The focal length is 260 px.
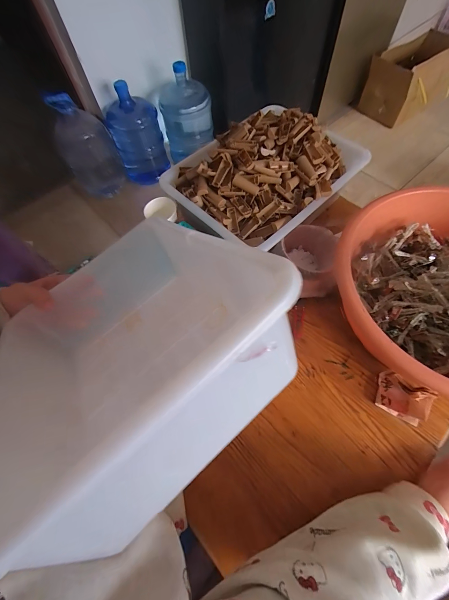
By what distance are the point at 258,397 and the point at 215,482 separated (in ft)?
0.97

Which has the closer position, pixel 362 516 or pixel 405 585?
pixel 405 585

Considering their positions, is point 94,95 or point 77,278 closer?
point 77,278

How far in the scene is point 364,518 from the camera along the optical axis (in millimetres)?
333

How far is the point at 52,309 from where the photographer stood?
14.63 inches

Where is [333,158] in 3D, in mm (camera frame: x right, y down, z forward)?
(216, -281, 524)

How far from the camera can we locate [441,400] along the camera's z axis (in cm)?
44.1

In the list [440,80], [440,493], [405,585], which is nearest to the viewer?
[405,585]

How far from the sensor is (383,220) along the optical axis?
1.619 feet

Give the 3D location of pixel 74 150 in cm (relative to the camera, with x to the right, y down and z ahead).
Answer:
(-72.7, -72.2, 128.0)

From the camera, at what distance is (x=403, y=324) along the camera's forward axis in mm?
426

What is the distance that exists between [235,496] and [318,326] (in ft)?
1.04

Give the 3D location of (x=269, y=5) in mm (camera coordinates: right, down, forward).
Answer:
(211, -1370, 1230)

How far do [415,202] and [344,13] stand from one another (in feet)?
4.74

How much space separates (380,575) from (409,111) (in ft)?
6.85

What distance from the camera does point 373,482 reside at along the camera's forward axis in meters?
0.39

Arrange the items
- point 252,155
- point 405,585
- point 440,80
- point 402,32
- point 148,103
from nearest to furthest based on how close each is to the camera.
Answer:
point 405,585 → point 252,155 → point 148,103 → point 440,80 → point 402,32

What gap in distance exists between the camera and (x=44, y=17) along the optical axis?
1.09 m

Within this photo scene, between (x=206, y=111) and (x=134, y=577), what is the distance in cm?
155.7

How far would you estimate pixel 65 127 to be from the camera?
117.8 cm

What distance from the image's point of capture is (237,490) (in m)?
0.41

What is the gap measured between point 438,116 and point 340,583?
2129 millimetres

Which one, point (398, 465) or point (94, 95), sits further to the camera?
point (94, 95)
